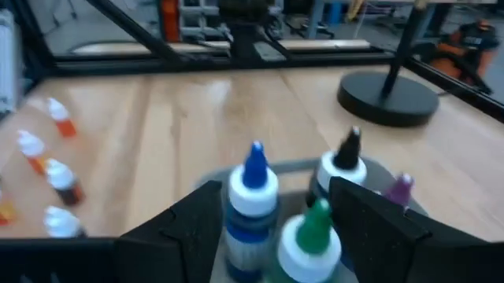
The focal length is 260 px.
1. Working leftmost-first in the camera view, which should be grasped before the other, the blue-tipped or the bottle at pixel <61, 179>?
the bottle
2. If every pixel's x is replaced by image width minus x, does the blue-tipped then sit to the right or left of the bottle at pixel <61, 179>?
left
3. If the true camera distance of the bottle at pixel <61, 179> were mistakenly recorded as the distance of the blue-tipped, would the recorded value for the blue-tipped be too high or too low?
too high
